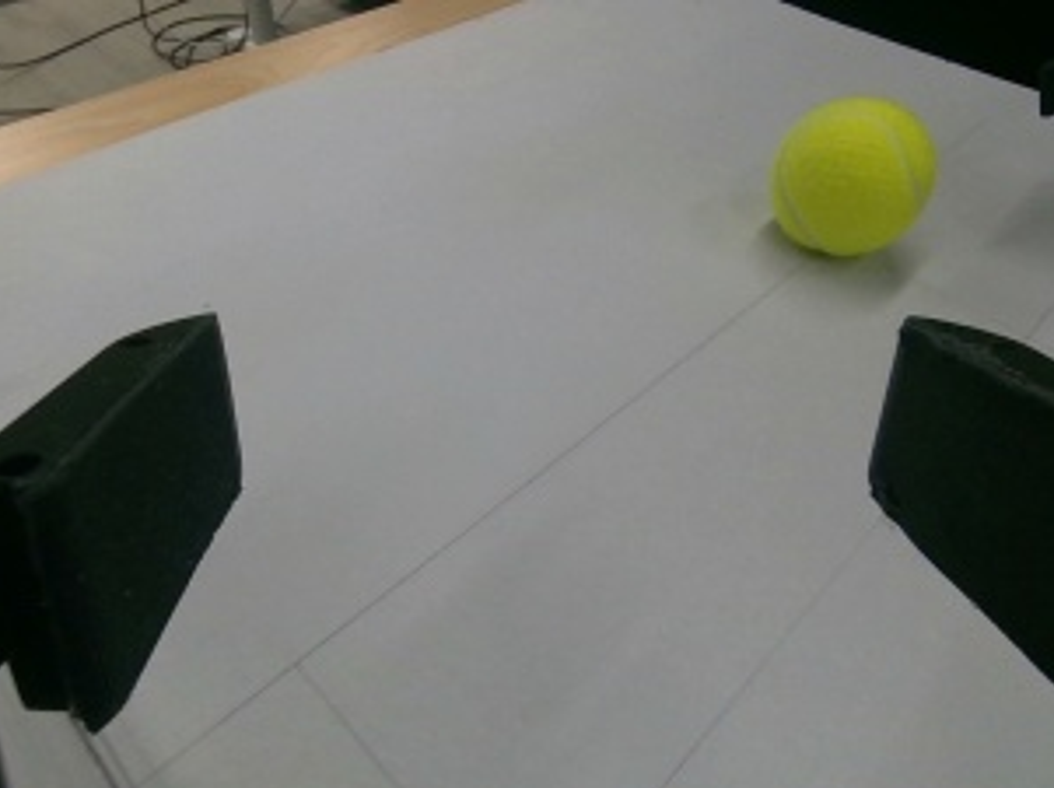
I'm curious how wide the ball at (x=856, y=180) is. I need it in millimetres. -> 66 millimeters
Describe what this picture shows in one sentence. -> A bright yellow tennis ball sits on a pale grey surface marked with thin lines, with two dark gripper fingers in the foreground and some cables on the floor beyond the wooden edge.
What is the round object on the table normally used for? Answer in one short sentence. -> It is normally hit back and forth with rackets in a game of tennis.
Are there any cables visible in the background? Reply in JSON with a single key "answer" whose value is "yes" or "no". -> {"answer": "yes"}
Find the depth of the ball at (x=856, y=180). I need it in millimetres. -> Depth: 309 millimeters.
